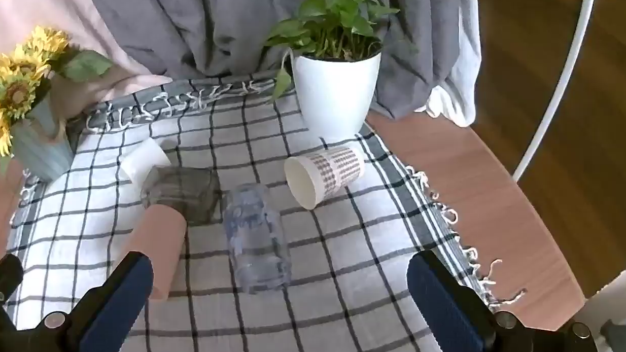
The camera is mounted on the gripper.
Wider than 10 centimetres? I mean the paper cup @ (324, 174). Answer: no
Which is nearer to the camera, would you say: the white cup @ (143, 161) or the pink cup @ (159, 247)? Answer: the pink cup
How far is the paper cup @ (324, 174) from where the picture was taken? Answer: about 15.4 inches
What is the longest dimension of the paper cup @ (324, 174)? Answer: about 4.3 inches
